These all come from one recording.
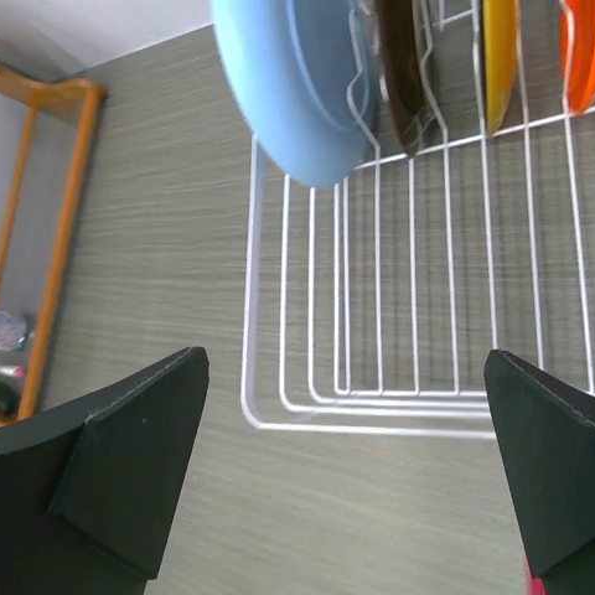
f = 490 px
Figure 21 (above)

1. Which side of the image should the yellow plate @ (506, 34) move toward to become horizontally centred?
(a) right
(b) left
(b)
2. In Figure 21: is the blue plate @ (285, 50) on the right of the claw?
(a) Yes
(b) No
(b)
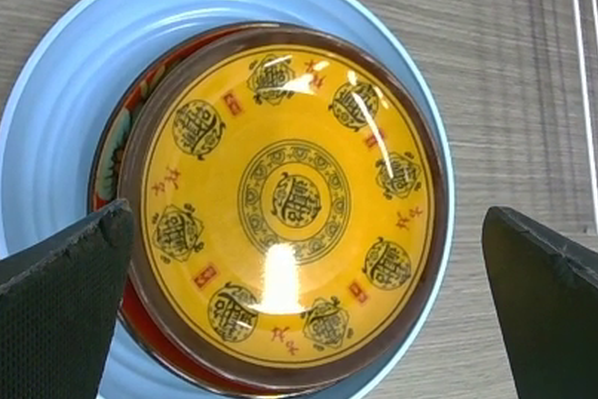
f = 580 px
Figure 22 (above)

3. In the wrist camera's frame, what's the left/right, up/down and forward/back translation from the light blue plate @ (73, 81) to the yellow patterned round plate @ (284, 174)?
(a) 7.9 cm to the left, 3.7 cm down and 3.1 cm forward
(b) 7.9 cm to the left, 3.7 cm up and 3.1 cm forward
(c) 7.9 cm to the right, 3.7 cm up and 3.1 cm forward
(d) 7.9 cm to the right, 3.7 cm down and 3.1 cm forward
(d)
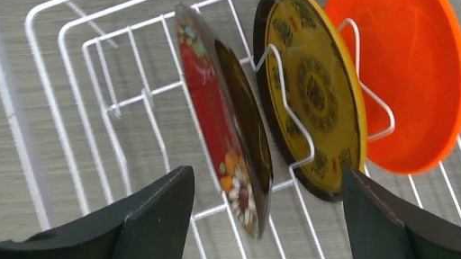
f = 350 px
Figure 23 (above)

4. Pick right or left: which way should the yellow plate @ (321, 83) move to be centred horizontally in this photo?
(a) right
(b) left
(b)
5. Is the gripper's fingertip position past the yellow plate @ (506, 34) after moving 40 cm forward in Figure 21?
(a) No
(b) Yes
(b)
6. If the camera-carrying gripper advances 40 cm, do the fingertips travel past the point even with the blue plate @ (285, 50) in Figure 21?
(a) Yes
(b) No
(a)
